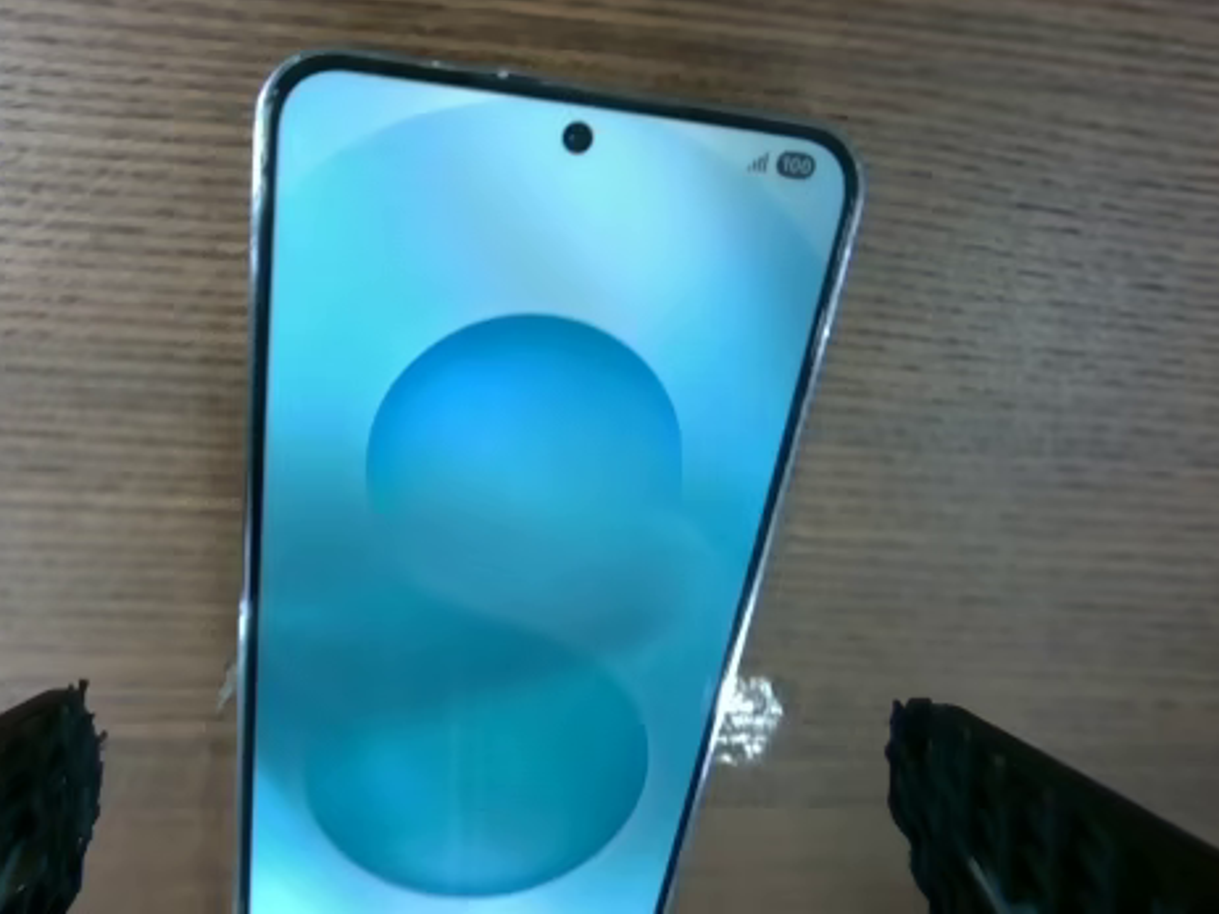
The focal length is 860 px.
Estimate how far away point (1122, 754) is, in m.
0.158
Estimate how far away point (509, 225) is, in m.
0.099
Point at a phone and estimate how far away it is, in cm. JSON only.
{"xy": [554, 251], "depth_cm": 10.1}
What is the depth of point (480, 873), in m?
0.132
